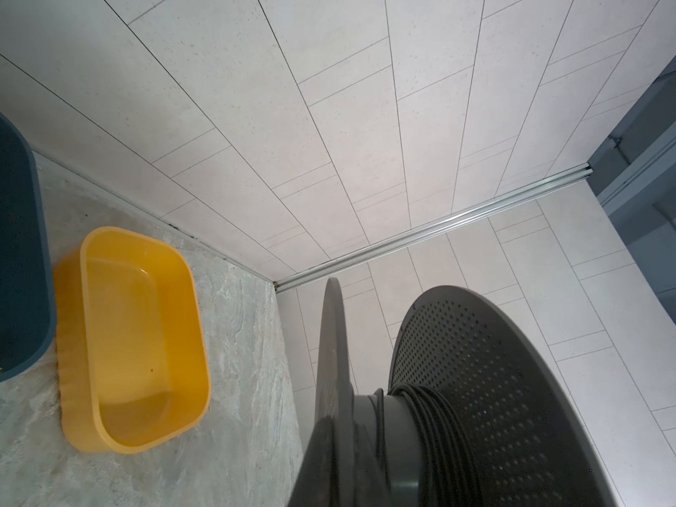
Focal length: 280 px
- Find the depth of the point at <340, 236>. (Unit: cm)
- Looks like 80.6 centimeters.
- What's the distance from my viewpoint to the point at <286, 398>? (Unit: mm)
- The point at <286, 398> sits about 734 millimeters away.
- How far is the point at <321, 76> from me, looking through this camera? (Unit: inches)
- That's 15.8 inches.
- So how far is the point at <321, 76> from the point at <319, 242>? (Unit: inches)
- ~17.6 inches
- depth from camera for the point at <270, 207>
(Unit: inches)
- I'd estimate 24.2 inches.
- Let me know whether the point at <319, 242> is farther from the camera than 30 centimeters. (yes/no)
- yes
